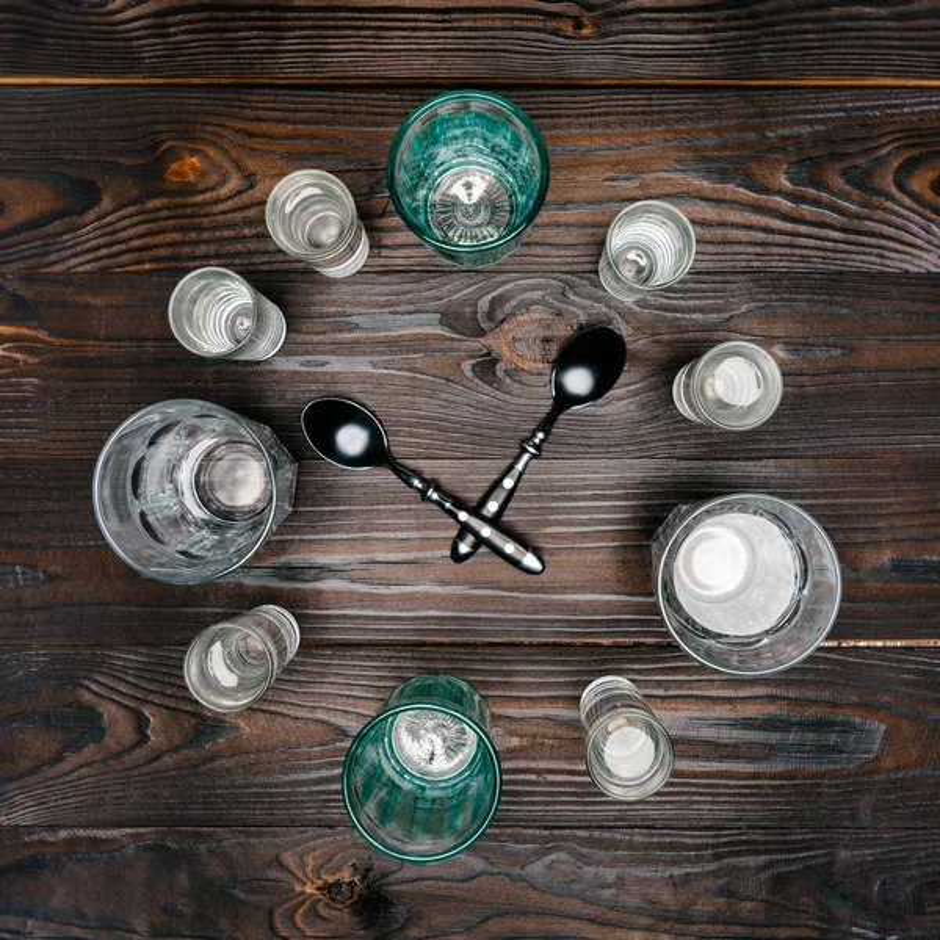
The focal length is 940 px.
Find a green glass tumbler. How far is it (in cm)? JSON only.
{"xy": [425, 771], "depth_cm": 51.1}
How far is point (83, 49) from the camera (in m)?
0.531
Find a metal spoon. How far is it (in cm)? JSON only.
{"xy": [370, 448], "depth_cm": 51.7}
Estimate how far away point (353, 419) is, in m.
0.517
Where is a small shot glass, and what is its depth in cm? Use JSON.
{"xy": [624, 740], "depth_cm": 51.4}
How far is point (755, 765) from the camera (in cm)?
53.6
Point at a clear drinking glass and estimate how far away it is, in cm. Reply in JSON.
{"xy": [190, 489], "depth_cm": 51.2}
